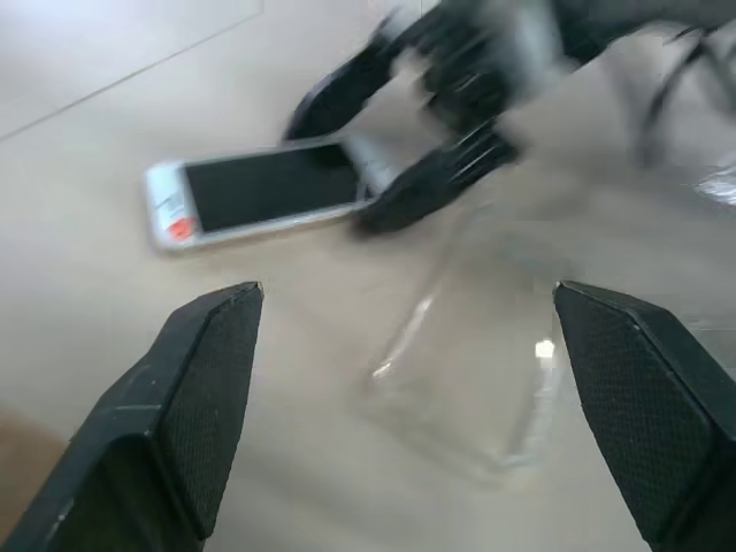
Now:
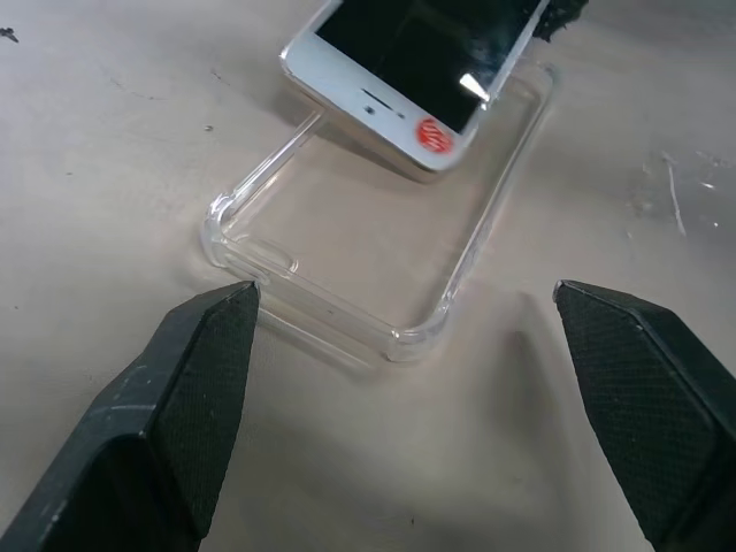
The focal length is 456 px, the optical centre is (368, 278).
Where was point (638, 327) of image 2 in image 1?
on the gripper
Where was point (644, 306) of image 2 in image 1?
on the gripper
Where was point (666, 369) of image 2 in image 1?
on the gripper
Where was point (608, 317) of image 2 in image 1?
on the gripper
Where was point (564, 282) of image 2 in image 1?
on the gripper
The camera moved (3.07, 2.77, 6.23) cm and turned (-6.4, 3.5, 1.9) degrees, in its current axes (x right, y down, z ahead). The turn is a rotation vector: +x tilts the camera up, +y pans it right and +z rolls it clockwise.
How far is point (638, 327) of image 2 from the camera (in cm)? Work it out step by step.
Match in image 1: it moves with the camera, so can't triangulate
Estimated depth ≈ 7.2 cm
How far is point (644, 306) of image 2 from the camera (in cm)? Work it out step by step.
Match in image 1: it moves with the camera, so can't triangulate
Estimated depth ≈ 7.7 cm
